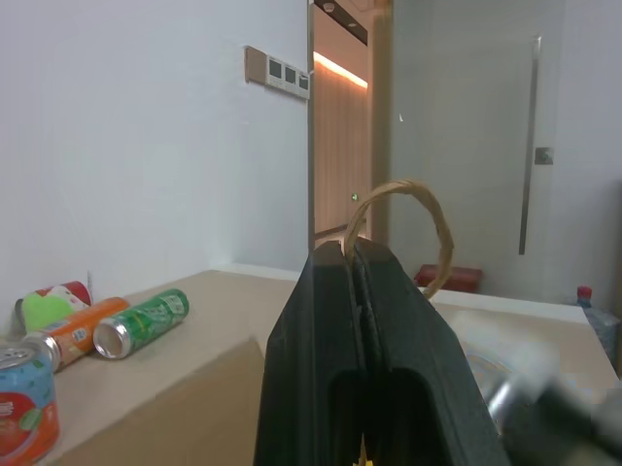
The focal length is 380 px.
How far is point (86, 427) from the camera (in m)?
0.358
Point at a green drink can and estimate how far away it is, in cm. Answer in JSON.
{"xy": [123, 332], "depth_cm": 48.7}
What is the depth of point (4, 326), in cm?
56.4
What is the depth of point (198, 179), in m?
0.899
